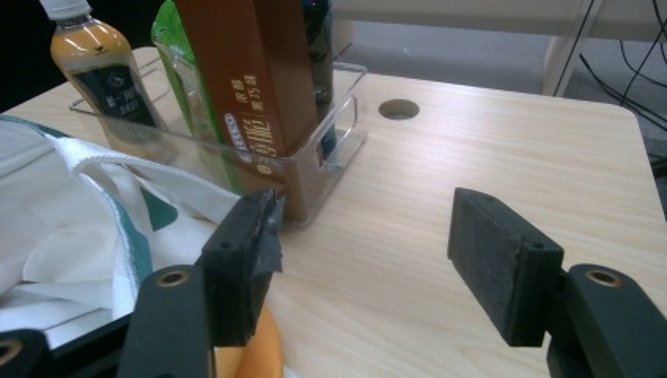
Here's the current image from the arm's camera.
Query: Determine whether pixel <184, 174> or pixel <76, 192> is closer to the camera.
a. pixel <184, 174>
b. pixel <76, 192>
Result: a
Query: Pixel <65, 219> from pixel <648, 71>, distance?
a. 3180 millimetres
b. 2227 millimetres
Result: b
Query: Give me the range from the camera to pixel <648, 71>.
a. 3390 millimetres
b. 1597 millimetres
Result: b
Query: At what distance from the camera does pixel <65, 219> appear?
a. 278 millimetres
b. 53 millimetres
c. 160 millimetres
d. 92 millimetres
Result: a
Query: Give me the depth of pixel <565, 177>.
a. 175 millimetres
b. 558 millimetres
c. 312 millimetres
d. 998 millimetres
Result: c
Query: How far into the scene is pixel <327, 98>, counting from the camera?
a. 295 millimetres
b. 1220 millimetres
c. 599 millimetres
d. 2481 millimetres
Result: a
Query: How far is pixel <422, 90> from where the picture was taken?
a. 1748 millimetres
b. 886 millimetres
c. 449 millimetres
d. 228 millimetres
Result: c
